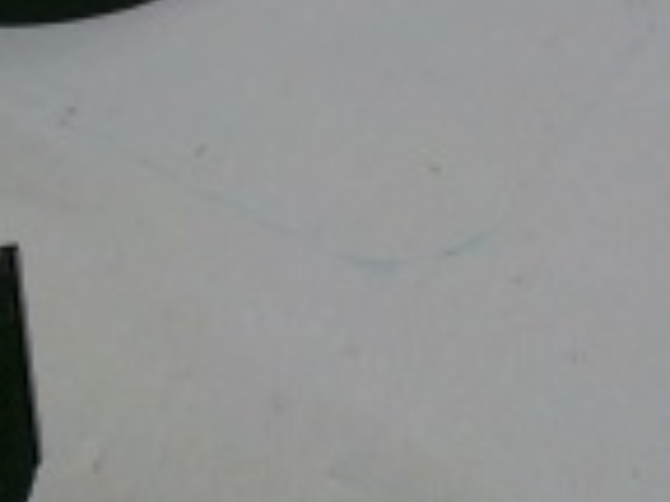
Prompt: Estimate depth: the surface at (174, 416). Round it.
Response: 0.20 meters.

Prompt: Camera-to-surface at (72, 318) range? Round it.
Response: 0.22 meters.

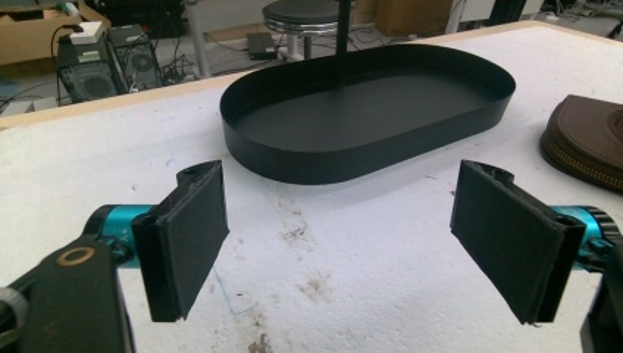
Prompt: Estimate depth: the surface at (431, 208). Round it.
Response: 0.22 meters.

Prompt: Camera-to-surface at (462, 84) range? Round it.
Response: 0.36 meters.

